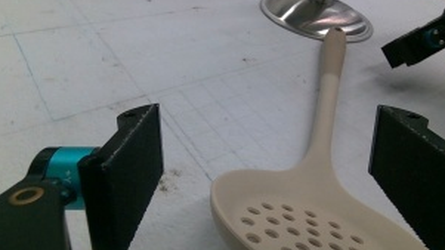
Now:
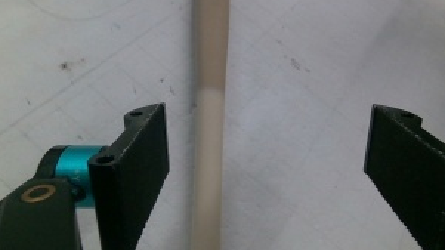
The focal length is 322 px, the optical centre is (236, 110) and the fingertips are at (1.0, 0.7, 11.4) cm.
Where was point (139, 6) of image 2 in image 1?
[288, 45]
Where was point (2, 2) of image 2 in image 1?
[216, 32]
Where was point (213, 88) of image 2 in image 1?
[331, 74]
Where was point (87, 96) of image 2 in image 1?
[256, 73]
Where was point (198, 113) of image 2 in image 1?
[321, 89]
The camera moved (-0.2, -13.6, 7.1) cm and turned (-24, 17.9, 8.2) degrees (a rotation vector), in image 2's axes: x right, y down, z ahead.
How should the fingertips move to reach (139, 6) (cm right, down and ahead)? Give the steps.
Same point in image 1: (288, 45)
Lens distortion: small
With the camera's turn undone = (288, 45) rotated by (24, -17.9, -8.2) degrees = (162, -121)
Disparity in y = -121 - 6 = -127 px
Pixels from centre = -121 - 110 = -231 px
Depth = (focal length × move down - pixels from centre × move ahead) / disparity = (322 × (-13.6) - (-231) × 7.1) / (-127) = (-4379.2 - (-1640.1)) / (-127) = -2739.1 / (-127) = 21.6 cm
Right of the camera = (x - centre x) × depth / focal length = (139 - 236) × 21.6 / 322 = -6.5 cm
Down from the camera = (y - centre y) × depth / focal length = (6 - 110) × 21.6 / 322 = -7.0 cm
Offset = (right, down, depth) - fingertips = (-6.5, -7.0, 21.6) - (1.0, 0.7, 11.4) = (-7.5, -7.7, 10.2) cm
Between the fingers? no
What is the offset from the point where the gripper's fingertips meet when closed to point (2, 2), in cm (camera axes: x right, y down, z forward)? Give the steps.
Same point in image 1: (216, 32)
Lens distortion: small
With the camera's turn undone = (216, 32) rotated by (24, -17.9, -8.2) degrees = (63, -141)
Disparity in y = -141 - 2 = -143 px
Pixels from centre = -141 - 110 = -251 px
Depth = (focal length × move down - pixels from centre × move ahead) / disparity = (322 × (-13.6) - (-251) × 7.1) / (-143) = (-4379.2 - (-1782.1)) / (-143) = -2597.1 / (-143) = 18.2 cm
Right of the camera ≈ -13.4 cm
Down from the camera ≈ -6.2 cm
Offset = (right, down, depth) - fingertips = (-13.4, -6.2, 18.2) - (1.0, 0.7, 11.4) = (-14.4, -6.9, 6.8) cm
Between the fingers? no
